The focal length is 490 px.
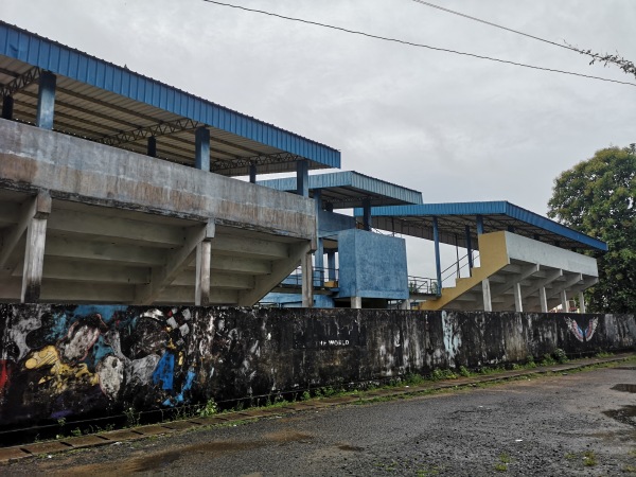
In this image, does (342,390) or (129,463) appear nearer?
(129,463)

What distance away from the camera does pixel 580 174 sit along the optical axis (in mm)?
37750

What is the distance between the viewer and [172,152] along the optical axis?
652 inches

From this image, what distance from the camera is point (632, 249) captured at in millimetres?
33438

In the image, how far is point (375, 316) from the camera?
12.8 m

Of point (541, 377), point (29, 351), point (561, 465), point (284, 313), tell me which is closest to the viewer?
point (561, 465)

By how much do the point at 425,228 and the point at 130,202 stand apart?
22.6 metres

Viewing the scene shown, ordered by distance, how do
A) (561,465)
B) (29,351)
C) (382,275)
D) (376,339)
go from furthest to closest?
(382,275) > (376,339) > (29,351) > (561,465)

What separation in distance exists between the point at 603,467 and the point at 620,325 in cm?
2487

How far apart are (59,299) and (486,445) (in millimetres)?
12371

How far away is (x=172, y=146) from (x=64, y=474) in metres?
12.2

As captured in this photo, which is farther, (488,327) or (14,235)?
(488,327)

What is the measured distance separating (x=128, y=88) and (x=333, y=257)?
18843mm

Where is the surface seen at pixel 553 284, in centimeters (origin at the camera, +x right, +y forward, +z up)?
(1542, 3225, -302)

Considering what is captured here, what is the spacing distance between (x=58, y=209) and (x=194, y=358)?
531cm

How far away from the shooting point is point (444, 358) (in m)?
14.7

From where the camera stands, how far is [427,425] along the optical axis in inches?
307

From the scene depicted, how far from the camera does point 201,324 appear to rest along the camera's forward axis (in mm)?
9164

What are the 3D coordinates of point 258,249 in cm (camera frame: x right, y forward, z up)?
(-192, 1582, -36)

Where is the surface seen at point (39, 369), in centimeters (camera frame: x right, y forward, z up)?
(-396, 702, -186)

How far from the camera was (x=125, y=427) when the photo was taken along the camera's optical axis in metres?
7.74

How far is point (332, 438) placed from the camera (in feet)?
22.8

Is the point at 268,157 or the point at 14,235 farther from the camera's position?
the point at 268,157
